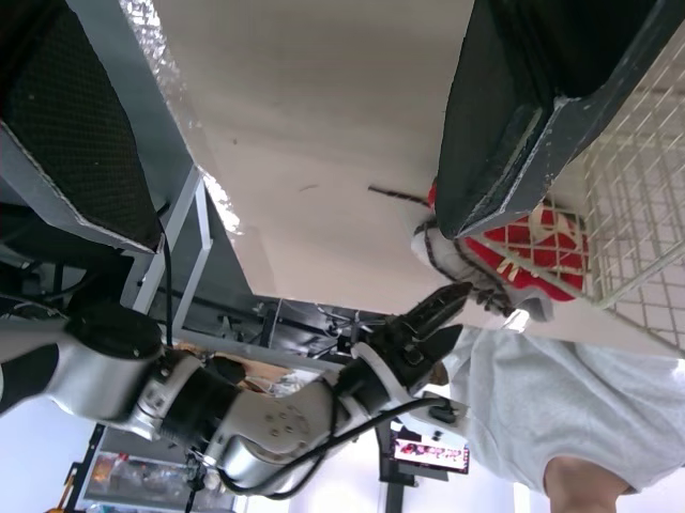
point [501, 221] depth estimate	7.8 centimeters
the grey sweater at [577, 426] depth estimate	73.6 centimeters
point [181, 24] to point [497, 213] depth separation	17.8 centimeters
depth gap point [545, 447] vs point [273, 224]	31.5 centimeters
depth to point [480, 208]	7.6 centimeters
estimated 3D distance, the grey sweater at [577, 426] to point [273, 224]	65.2 centimeters
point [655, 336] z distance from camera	19.1 centimeters
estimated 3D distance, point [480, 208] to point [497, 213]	0.3 centimeters
